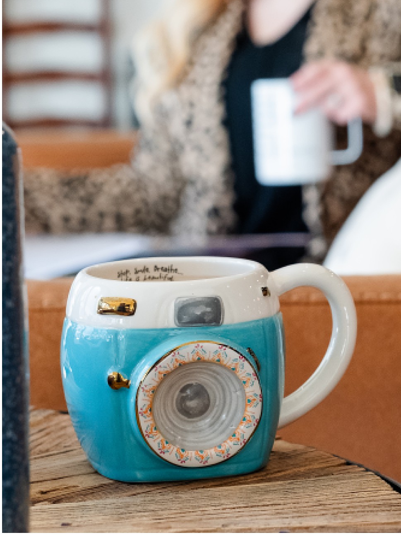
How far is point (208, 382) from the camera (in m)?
0.876
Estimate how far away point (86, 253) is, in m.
1.782
